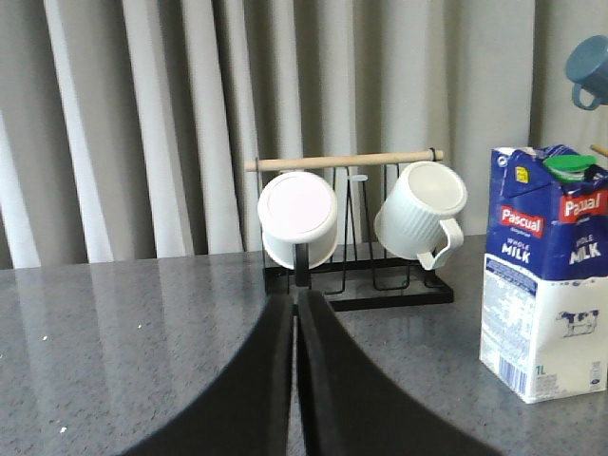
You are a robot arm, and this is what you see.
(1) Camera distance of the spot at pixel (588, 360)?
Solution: Roughly 37.1 cm.
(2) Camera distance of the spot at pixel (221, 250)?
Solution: Roughly 76.3 cm.
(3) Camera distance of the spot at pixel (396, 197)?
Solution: Roughly 51.5 cm.
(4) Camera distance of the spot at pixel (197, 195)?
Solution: Roughly 75.9 cm.
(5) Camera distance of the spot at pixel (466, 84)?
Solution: Roughly 77.3 cm.
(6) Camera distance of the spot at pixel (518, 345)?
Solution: Roughly 38.0 cm.
